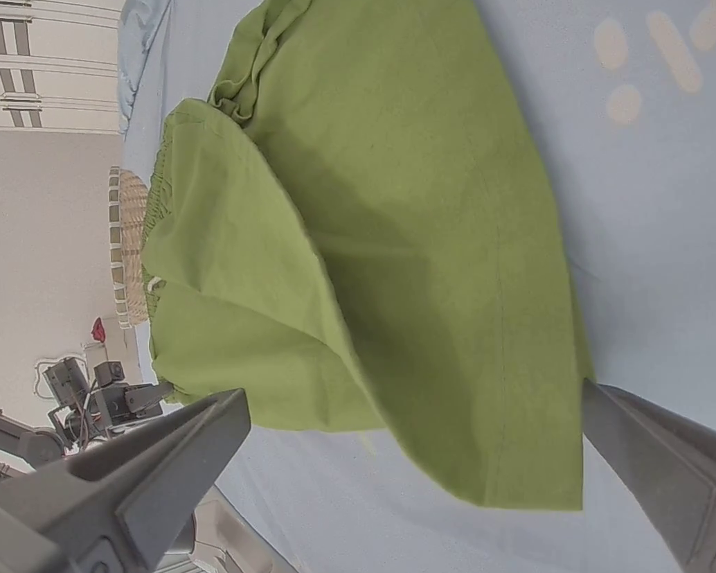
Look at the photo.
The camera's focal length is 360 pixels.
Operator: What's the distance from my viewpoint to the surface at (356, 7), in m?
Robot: That's 0.138 m.
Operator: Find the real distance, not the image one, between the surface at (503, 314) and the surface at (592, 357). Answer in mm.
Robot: The distance is about 31 mm.
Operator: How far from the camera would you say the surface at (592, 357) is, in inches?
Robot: Approximately 3.7 in.
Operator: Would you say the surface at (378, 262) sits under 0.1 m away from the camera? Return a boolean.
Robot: false
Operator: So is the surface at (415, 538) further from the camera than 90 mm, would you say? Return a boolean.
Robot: true
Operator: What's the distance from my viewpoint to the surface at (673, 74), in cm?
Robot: About 6.1 cm.
